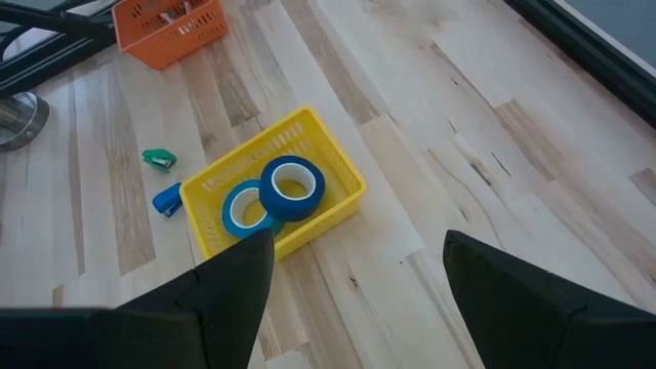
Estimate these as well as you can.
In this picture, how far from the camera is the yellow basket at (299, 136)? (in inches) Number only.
13.6
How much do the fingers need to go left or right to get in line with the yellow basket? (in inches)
left: 1.6
